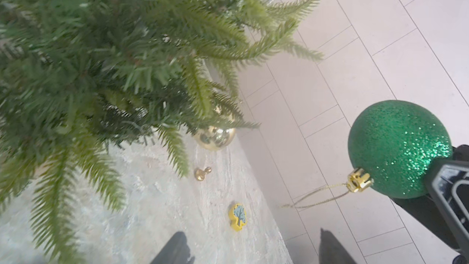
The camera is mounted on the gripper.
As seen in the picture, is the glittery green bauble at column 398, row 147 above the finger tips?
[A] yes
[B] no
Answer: A
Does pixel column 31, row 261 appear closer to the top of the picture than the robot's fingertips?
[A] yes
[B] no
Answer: B
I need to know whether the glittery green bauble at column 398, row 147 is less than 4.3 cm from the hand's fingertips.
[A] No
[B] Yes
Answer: A
